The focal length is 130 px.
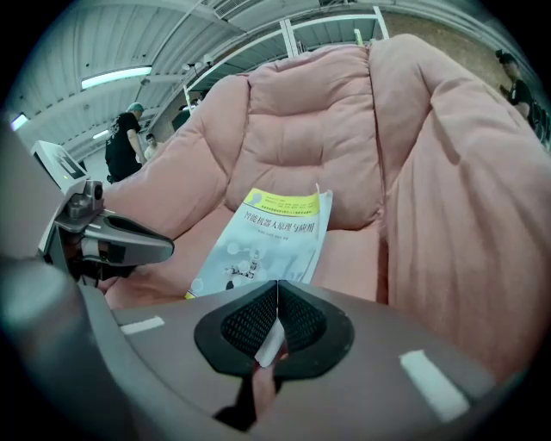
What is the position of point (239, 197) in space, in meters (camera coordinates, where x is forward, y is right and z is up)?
(0.309, -0.088, 0.048)

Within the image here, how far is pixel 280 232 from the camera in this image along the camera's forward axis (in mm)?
223

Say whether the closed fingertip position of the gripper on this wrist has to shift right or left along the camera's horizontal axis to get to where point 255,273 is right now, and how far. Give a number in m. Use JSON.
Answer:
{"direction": "left", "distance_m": 0.026}

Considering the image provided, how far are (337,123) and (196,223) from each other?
37.7 centimetres

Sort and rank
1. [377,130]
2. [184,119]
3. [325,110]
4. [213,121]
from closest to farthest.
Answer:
1. [377,130]
2. [325,110]
3. [213,121]
4. [184,119]

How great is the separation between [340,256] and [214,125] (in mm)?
424

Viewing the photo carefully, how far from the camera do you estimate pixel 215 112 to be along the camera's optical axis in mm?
292

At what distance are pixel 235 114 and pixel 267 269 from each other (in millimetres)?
415

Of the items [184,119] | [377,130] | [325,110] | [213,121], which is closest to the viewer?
[377,130]

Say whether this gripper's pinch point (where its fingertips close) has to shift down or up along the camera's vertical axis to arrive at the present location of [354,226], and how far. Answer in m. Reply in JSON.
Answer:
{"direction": "up", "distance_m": 0.038}

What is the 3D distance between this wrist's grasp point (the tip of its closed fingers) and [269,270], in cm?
9.5

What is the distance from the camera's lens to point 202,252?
9.12 inches

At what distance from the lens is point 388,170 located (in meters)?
0.16

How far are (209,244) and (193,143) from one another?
26.0 centimetres

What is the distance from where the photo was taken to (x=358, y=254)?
0.15 m

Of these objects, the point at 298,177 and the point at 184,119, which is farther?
the point at 184,119

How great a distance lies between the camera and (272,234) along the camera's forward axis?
227 millimetres

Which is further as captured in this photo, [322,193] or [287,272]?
[322,193]

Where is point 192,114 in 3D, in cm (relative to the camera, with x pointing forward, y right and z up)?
(29.0, -25.4, 31.4)

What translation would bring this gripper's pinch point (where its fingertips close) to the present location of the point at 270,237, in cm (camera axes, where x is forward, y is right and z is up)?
(11.9, -0.2, 1.7)

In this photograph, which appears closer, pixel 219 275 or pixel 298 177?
pixel 219 275

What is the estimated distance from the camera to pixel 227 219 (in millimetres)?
300

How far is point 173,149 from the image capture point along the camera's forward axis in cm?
25.0

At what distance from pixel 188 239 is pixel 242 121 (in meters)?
0.36

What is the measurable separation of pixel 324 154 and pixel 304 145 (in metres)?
0.05

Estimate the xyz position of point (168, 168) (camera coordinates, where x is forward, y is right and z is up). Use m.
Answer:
(0.232, -0.242, 0.110)

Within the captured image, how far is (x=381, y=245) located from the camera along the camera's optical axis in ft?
0.45
